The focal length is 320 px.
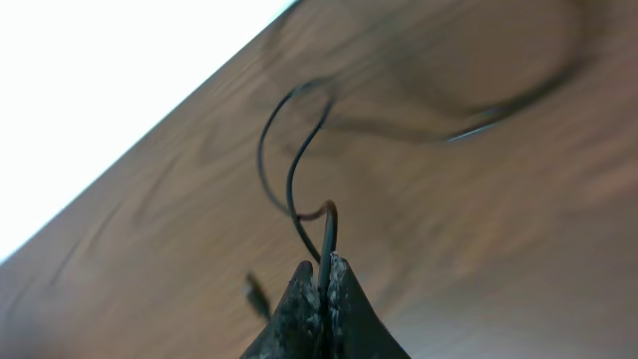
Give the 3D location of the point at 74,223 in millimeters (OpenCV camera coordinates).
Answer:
(-369, 70, 488)

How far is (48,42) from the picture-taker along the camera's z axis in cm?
29.9

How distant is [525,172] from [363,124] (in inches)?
5.96

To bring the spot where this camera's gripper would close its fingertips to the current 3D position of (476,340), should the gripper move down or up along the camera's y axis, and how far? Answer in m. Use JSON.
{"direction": "down", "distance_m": 0.099}

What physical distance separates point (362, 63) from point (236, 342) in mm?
330

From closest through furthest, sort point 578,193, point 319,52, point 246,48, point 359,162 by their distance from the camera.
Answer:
1. point 578,193
2. point 359,162
3. point 319,52
4. point 246,48

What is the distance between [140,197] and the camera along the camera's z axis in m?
0.44

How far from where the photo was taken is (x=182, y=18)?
34.0 cm

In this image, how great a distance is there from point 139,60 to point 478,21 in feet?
1.16

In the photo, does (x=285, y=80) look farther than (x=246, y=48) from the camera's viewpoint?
No

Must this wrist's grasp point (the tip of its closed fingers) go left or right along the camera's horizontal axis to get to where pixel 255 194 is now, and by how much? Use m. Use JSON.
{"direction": "left", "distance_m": 0.069}

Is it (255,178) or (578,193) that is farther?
(255,178)

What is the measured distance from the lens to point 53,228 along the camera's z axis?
0.51 metres

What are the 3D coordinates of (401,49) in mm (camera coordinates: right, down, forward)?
(88, -132, 332)

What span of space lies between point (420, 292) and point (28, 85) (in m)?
0.43

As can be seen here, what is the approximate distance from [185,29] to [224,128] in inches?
4.60

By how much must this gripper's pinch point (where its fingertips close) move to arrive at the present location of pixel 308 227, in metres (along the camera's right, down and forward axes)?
(-0.008, 0.017, 0.243)

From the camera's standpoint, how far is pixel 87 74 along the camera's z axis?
0.34 m

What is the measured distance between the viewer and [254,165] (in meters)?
0.38

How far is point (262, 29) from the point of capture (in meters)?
0.40

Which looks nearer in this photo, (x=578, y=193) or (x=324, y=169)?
(x=578, y=193)

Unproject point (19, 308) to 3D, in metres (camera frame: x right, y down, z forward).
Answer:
(-0.467, 0.206, 0.506)

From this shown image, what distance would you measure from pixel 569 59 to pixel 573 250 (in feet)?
0.52

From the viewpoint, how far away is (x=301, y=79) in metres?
0.37

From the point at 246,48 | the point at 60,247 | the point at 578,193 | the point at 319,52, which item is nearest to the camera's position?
the point at 578,193

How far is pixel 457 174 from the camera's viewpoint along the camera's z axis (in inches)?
11.44

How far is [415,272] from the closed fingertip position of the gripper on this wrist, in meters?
0.22
